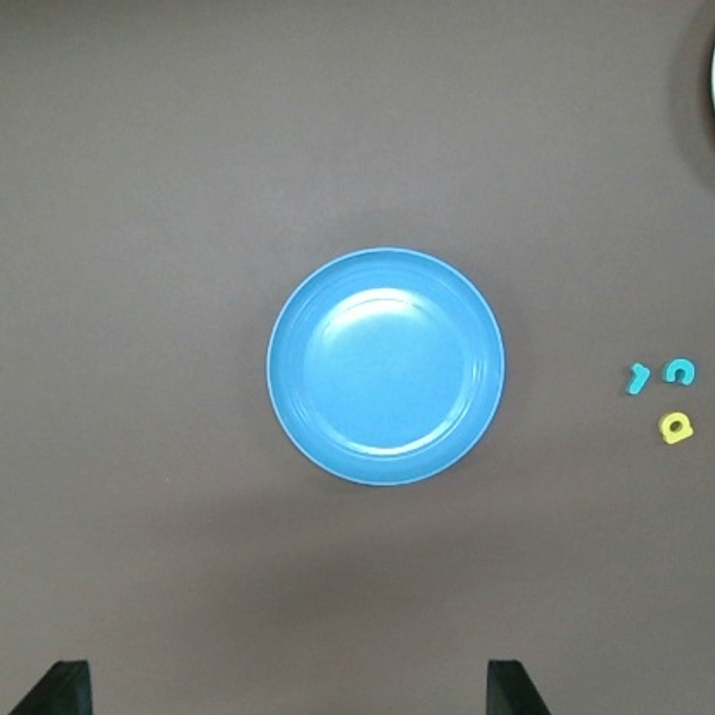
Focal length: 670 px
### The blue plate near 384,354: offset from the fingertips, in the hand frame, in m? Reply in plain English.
0.05 meters right, 0.08 meters up and 0.42 meters forward.

